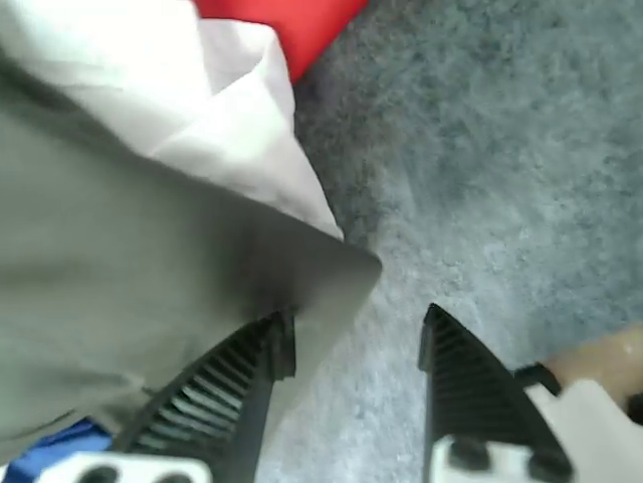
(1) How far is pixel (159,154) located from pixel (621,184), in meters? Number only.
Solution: 0.137
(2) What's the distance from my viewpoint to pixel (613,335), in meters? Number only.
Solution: 0.163
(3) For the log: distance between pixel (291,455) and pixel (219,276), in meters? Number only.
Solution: 0.115
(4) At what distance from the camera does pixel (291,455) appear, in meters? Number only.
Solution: 0.192
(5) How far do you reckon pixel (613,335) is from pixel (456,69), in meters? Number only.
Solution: 0.109
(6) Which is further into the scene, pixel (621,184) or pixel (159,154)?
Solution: pixel (621,184)
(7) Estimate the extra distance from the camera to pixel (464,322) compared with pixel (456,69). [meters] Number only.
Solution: 0.021
